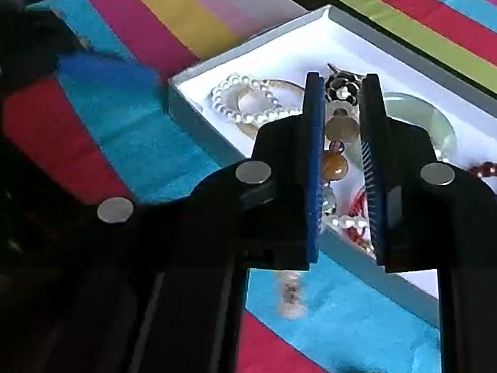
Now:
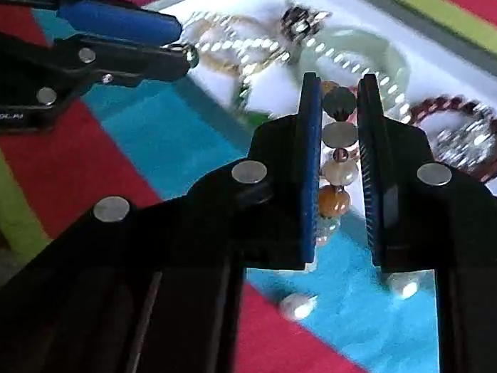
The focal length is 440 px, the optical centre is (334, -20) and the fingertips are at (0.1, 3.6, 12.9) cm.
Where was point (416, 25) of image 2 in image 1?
[456, 87]
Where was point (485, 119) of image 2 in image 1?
out of view
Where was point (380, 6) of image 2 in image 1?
[419, 68]
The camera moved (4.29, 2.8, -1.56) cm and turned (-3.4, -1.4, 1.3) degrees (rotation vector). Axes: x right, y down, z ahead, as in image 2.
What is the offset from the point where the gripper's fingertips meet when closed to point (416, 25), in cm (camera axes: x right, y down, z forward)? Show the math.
Same point in image 1: (456, 87)
Lens distortion: too large to triangulate
Depth ≈ 34.7 cm
Right of the camera = (x − centre x) × depth ÷ focal length = (416 − 334) × 34.7 ÷ 440 = 6.5 cm
Down from the camera = (y − centre y) × depth ÷ focal length = (25 − (-20)) × 34.7 ÷ 440 = 3.5 cm
From the fingertips = (right, down, depth) − fingertips = (6.5, 3.5, 34.7) − (0.1, 3.6, 12.9) = (6.4, -0.1, 21.8) cm
Between the fingers? no
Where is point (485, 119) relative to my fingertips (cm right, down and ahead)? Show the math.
Same point in image 1: out of view, so can't triangulate
Depth ≈ 28.1 cm
Right of the camera ≈ 10.4 cm
Down from the camera ≈ 9.6 cm
From the fingertips = (right, down, depth) − fingertips = (10.4, 9.6, 28.1) − (0.1, 3.6, 12.9) = (10.3, 6.0, 15.2) cm
Between the fingers? no
